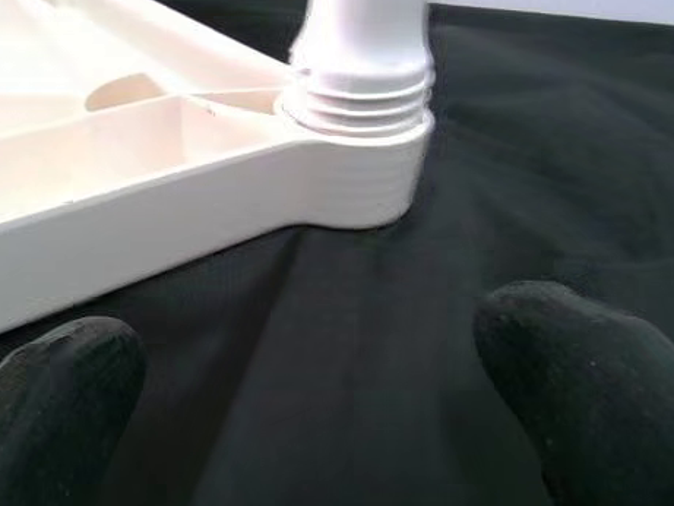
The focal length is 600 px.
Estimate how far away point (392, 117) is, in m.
0.164
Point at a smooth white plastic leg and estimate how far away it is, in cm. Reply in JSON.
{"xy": [363, 62], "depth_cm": 16.0}
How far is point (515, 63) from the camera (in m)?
0.314
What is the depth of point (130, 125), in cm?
19.0
